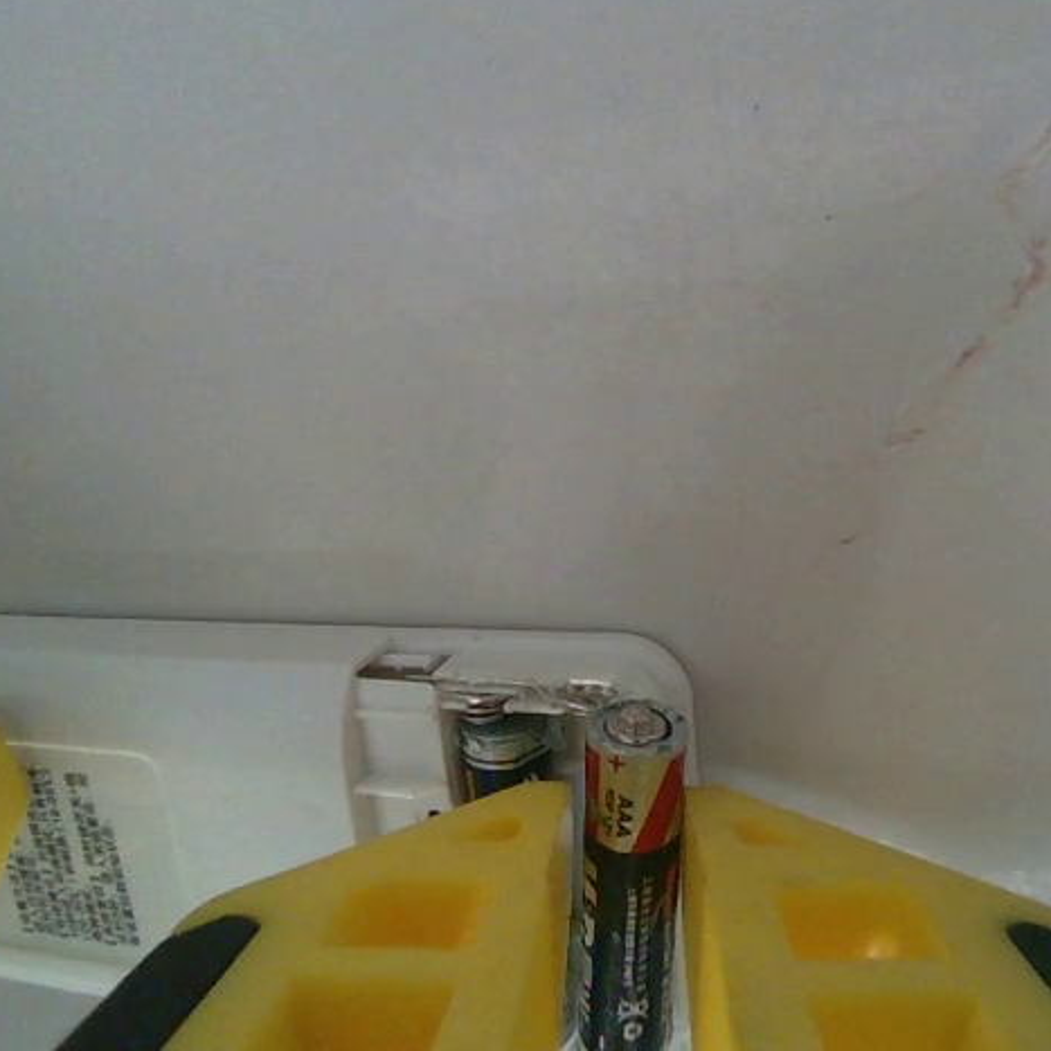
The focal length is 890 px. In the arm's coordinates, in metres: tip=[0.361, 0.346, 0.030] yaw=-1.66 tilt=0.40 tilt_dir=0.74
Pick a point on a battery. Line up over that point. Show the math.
Battery: at (502, 746)
Going straight down, the gripper lands at: (629, 827)
Offset right in the image ≈ -0.015 m
Offset up in the image ≈ 0.007 m
Image right, in the arm's axes = (cos(yaw), sin(yaw)) = (cos(-1.66), sin(-1.66)) = (-0.089, -0.996)
Image up, in the arm's axes = (-sin(yaw), cos(yaw)) = (0.996, -0.089)
Move = offset right * image right + offset up * image up = -0.015 * (-0.089, -0.996) + 0.007 * (0.996, -0.089) = (0.008, 0.014) m
Goal = tip + move = (0.361, 0.346) + (0.008, 0.014) = (0.369, 0.360) m
Distance to move = sqrt(0.008^2 + 0.014^2) = 0.016 m
Lined up before the move (within 0.02 m)? 0.016 < 0.02, so yes
